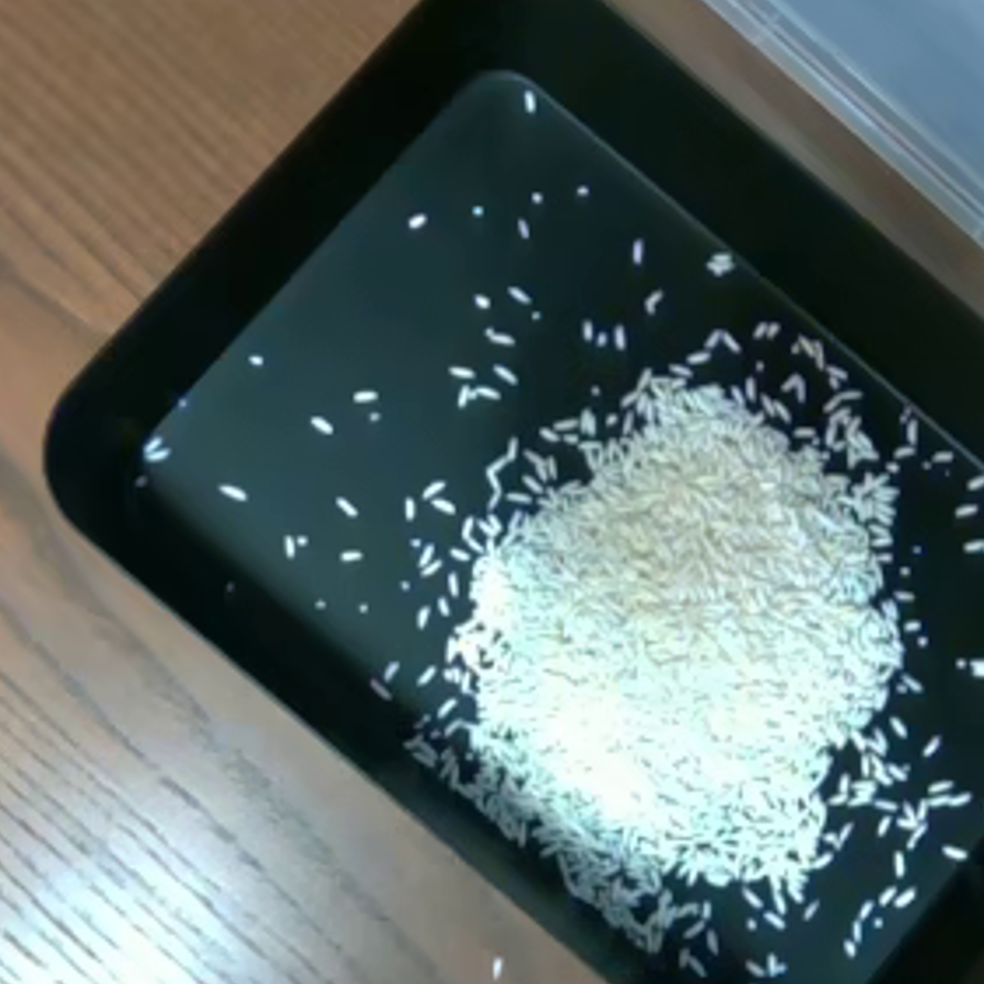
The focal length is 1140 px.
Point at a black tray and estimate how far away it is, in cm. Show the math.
Location: (509, 92)
Endpoints: (436, 828), (914, 269)
Size in the image = √((914 - 436)² + (828 - 269)²) = 736 px
Physical size ≈ 19.6 cm
Distance from the camera = focal length × physical size / size in the image = 1140 × 19.6 / 736 = 30.4 cm
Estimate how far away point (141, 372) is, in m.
0.290
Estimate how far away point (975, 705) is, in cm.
31.5
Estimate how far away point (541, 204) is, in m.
0.319
